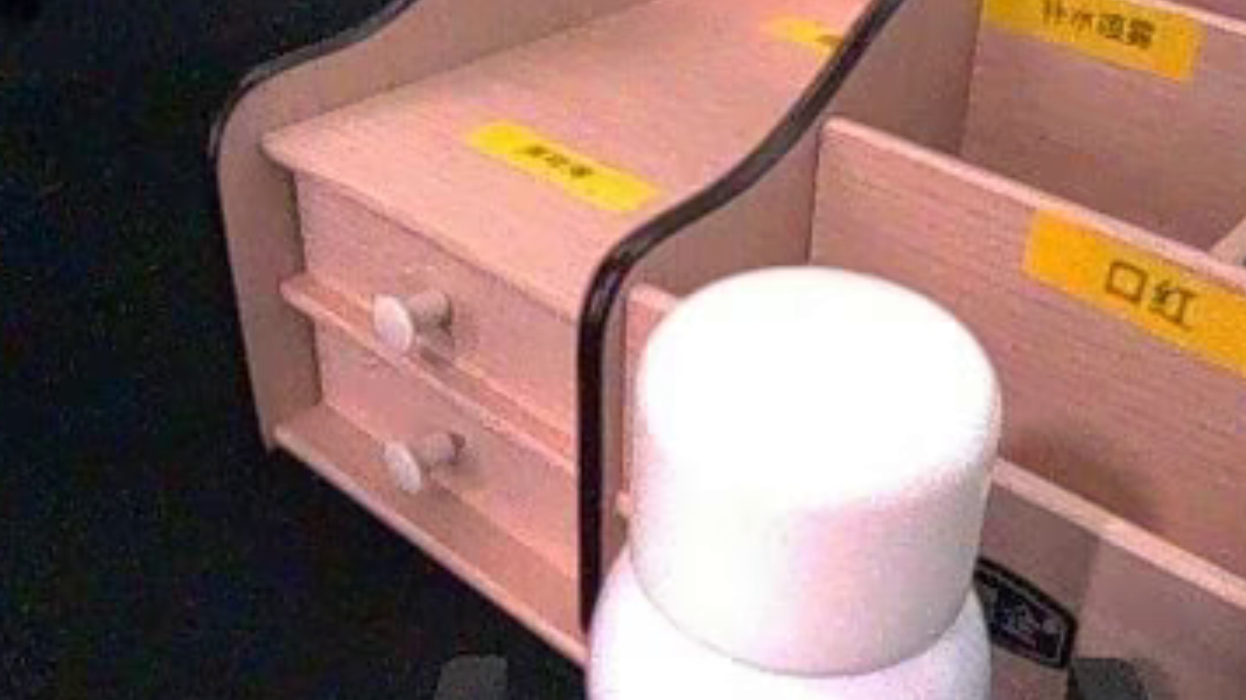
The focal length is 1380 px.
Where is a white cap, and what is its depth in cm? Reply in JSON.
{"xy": [813, 456], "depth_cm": 12.1}
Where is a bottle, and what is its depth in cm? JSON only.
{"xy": [789, 642], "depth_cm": 12.8}
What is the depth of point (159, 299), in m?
0.40
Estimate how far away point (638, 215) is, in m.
0.28
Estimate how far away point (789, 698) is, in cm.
13.1
